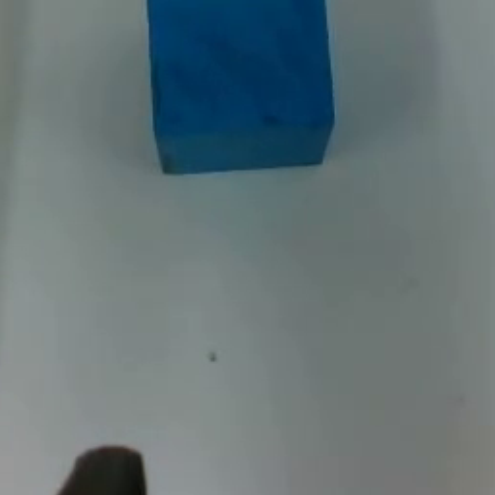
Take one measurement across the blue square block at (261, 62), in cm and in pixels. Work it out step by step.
Real span ~ 4.8 cm
Edges: (151, 70), (329, 58)
Span in the image = sqrt((329 - 151)**2 + (70 - 58)**2) = 178 px
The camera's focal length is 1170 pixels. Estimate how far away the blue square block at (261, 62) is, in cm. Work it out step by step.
Depth = focal length * real span / span in the image = 1170 * 4.8 / 178 = 31.6 cm
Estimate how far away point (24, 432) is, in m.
0.350
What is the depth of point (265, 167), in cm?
36.2
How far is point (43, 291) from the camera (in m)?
0.359
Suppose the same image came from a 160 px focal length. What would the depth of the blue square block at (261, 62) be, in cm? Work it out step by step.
Depth = focal length * real span / span in the image = 160 * 4.8 / 178 = 4.3 cm
